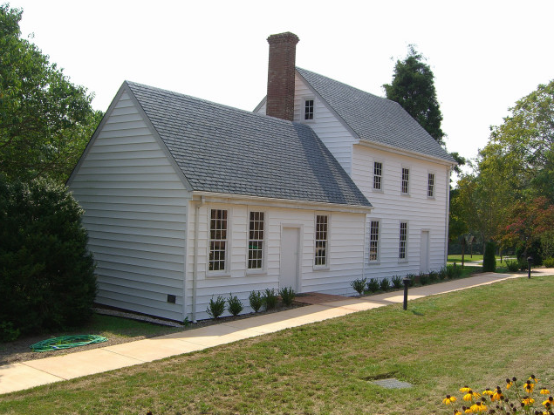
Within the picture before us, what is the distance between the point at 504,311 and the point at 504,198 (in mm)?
20263

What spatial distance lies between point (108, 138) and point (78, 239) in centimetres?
393

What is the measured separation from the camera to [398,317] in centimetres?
1277

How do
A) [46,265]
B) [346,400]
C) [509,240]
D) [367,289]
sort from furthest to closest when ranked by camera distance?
1. [509,240]
2. [367,289]
3. [46,265]
4. [346,400]

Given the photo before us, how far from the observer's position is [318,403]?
717 centimetres

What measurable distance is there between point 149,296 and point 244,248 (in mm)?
2871

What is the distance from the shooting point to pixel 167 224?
13568 mm

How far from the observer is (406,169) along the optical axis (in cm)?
2355

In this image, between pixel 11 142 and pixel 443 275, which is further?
pixel 443 275

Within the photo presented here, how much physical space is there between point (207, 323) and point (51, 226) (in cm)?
435

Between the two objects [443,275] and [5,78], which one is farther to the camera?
[443,275]

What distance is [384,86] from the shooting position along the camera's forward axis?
1661 inches

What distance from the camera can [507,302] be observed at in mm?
15803

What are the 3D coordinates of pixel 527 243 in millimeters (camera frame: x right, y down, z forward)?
(14778, 2137, 30778)

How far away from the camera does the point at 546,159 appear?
134 ft

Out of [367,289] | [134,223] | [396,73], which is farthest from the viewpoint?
[396,73]

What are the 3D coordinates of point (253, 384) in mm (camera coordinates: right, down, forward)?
(-354, 2668, 7832)

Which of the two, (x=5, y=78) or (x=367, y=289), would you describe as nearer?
(x=5, y=78)

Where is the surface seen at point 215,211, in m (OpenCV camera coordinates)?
(-1.64, 0.10, 13.80)

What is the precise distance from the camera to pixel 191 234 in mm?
13045

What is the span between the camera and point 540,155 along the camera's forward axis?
40830mm

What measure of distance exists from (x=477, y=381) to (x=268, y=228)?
823cm

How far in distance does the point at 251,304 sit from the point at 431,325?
183 inches
